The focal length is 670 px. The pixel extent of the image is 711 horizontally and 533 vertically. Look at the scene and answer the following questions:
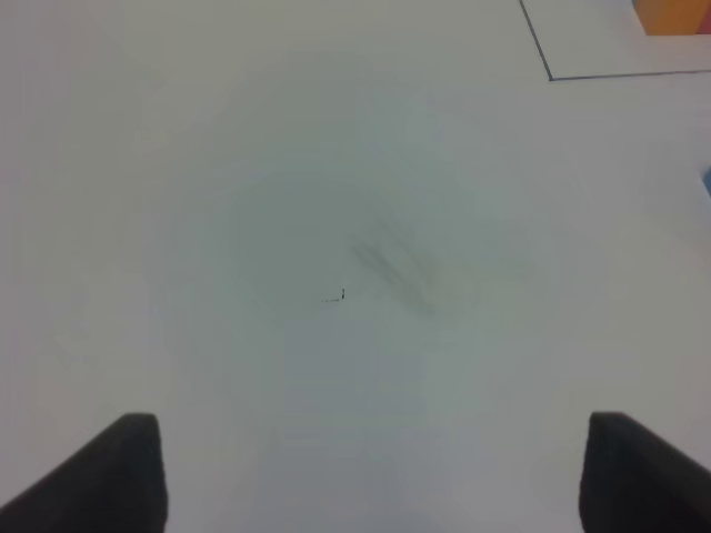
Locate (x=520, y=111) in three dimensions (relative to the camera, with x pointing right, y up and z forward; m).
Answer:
(0.095, 0.086, 0.387)

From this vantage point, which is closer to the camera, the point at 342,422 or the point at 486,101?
the point at 342,422

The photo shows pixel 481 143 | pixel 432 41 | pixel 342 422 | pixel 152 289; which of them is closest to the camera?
pixel 342 422

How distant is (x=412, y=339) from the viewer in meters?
0.31

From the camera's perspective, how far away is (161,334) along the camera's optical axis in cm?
31.2

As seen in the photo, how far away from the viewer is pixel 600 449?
108 millimetres

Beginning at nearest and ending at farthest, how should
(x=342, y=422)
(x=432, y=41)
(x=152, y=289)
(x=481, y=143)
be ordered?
(x=342, y=422) < (x=152, y=289) < (x=481, y=143) < (x=432, y=41)

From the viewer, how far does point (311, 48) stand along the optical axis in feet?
1.37

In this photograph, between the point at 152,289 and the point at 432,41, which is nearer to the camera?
the point at 152,289

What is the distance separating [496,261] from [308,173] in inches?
4.33

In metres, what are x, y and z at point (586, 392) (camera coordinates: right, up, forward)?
(0.101, -0.057, 0.296)

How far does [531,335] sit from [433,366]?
0.158 feet

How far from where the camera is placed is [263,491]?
0.898 ft

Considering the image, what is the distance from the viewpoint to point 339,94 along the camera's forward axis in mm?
395

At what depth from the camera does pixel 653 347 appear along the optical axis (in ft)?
1.01

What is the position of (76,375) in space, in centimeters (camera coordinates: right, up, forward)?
(-12.3, -5.0, 30.1)

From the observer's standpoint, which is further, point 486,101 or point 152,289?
point 486,101

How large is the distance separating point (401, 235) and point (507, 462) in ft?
0.39

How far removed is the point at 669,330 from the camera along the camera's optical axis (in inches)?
12.27

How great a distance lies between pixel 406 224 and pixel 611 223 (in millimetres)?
104

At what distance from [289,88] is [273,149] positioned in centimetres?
4.8

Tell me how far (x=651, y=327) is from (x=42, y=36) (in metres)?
0.39

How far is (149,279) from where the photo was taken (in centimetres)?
32.8
